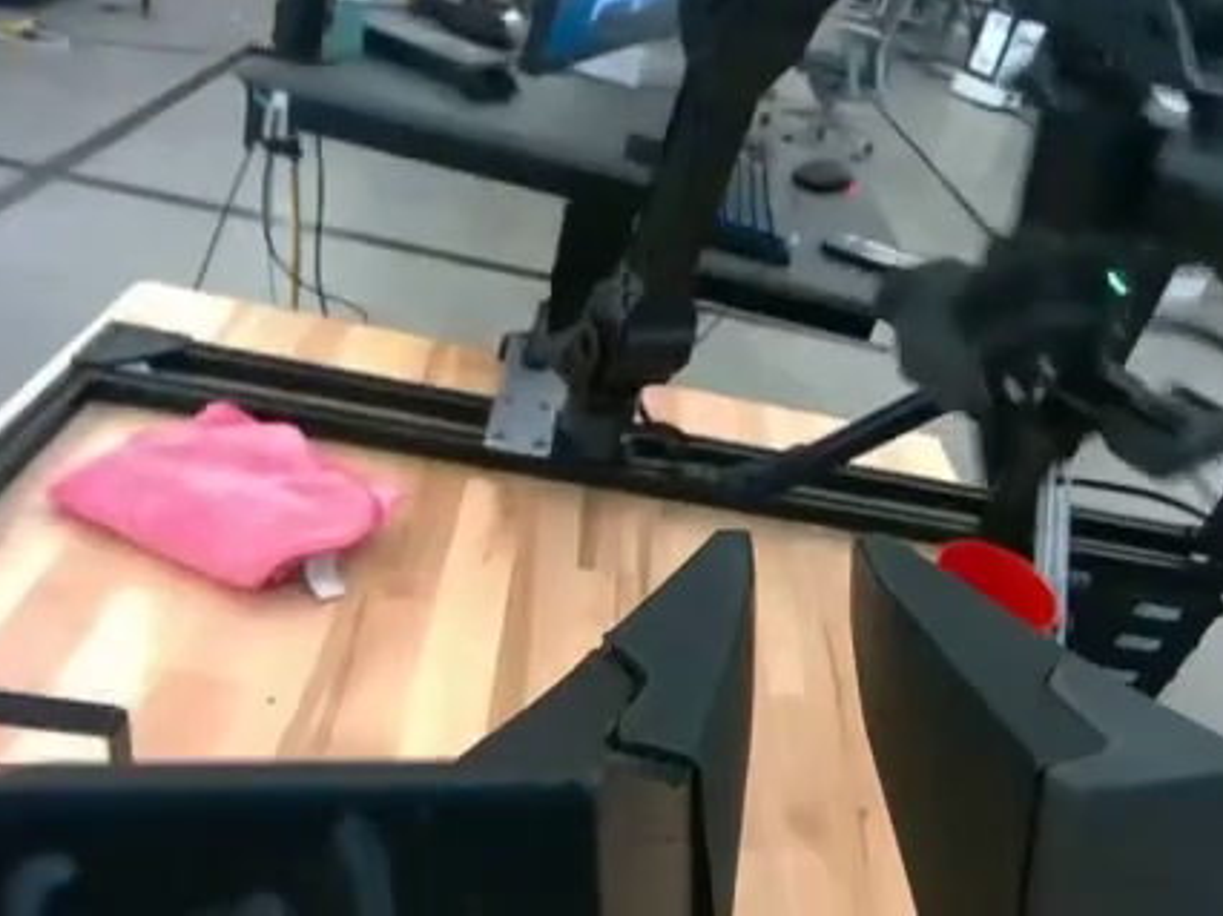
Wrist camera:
Measured across, the pink cloth at pixel [225, 492] comes to 11.3cm.
